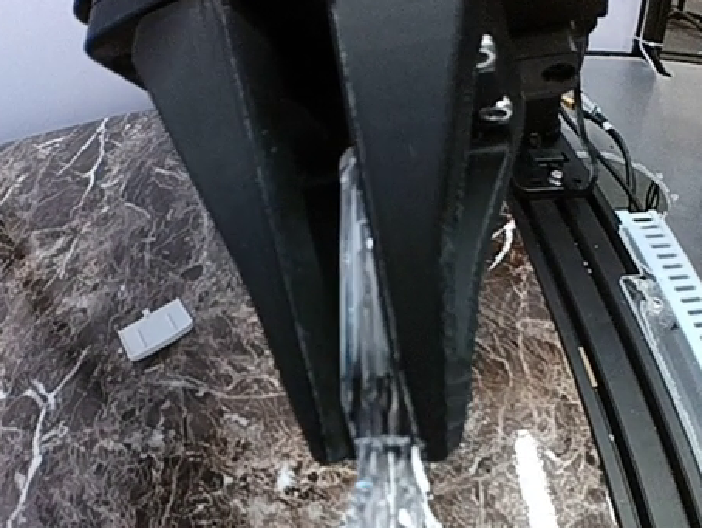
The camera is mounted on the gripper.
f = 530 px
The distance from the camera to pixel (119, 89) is 640 mm.
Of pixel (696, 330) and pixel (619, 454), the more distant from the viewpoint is pixel (696, 330).
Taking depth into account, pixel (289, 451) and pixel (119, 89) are 570 mm apart.
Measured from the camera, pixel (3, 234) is 439 mm away.
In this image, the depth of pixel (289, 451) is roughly 270 mm.
